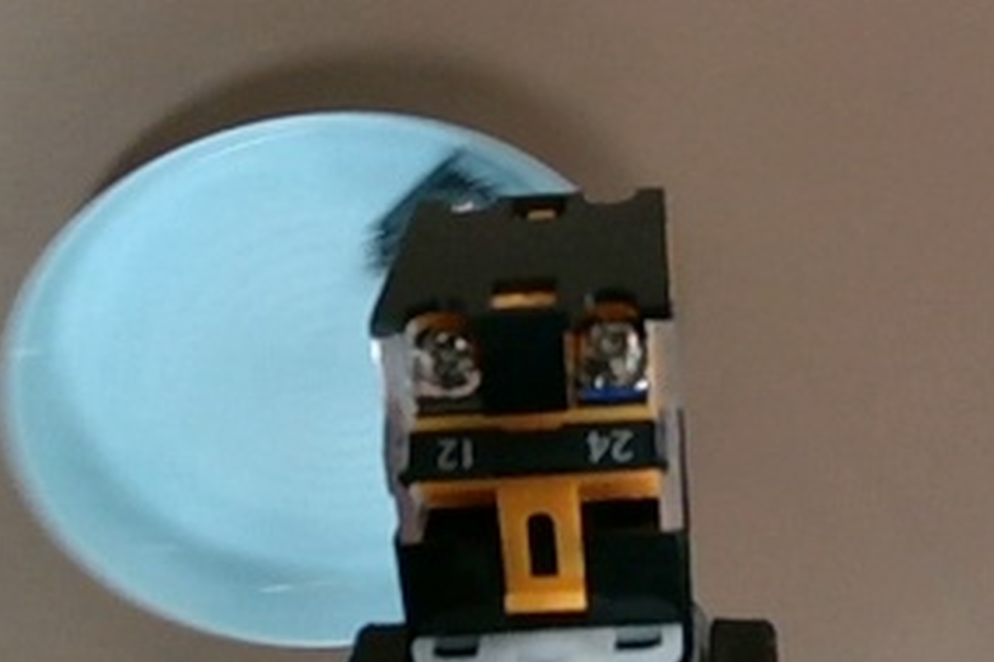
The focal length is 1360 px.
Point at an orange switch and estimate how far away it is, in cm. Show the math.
Position in the image: (530, 439)
Opposite edges: (395, 527), (685, 503)
Apparent span = √((685 - 395)² + (527 - 503)²) = 291 px
True span ≈ 2.8 cm
Distance from the camera = focal length · true span / apparent span = 1360 · 2.8 / 291 = 13.1 cm
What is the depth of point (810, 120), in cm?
40.9
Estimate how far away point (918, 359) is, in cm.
45.6
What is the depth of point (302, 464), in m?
0.427
